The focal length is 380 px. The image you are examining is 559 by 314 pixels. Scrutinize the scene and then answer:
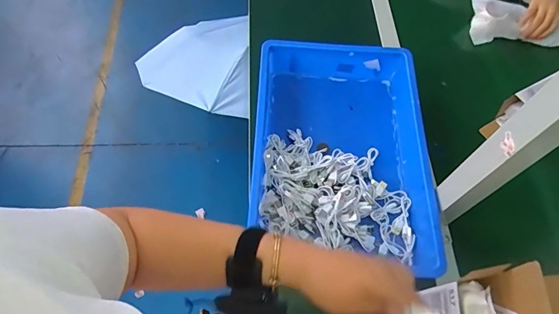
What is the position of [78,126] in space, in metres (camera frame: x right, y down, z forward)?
(-0.877, -0.134, 1.642)

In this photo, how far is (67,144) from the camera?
162.8 cm

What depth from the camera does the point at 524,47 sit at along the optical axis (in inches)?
35.10

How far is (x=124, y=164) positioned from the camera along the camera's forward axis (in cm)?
172.4

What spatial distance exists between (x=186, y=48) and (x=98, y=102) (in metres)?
0.844

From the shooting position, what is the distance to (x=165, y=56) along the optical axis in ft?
3.698

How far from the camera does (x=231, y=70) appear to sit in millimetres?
980

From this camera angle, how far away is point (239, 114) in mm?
945

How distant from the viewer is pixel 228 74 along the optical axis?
0.974m

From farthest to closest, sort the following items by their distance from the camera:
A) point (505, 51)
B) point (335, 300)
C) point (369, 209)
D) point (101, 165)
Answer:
point (101, 165), point (505, 51), point (369, 209), point (335, 300)

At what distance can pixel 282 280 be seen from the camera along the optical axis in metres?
0.343

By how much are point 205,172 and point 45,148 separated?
70.5 cm

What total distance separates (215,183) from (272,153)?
103.0 cm

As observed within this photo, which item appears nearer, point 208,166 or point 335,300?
point 335,300

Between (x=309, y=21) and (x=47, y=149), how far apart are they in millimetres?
1340

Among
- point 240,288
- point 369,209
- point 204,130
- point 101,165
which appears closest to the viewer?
point 240,288

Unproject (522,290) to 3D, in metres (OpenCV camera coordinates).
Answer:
(0.257, 0.141, 0.398)

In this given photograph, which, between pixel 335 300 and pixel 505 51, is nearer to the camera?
pixel 335 300

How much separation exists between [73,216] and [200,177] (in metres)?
1.372

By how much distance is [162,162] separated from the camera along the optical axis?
1713 millimetres

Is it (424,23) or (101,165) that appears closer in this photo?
(424,23)

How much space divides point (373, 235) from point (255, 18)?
139.7 cm

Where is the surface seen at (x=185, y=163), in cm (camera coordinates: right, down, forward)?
(-41.6, 2.9, 166.9)
